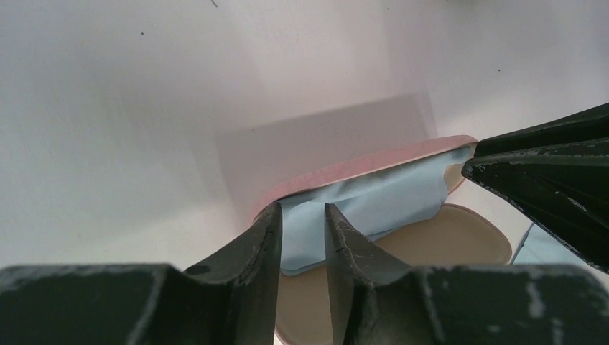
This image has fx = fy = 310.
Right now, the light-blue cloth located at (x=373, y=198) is 5.6 cm from the gripper tips.
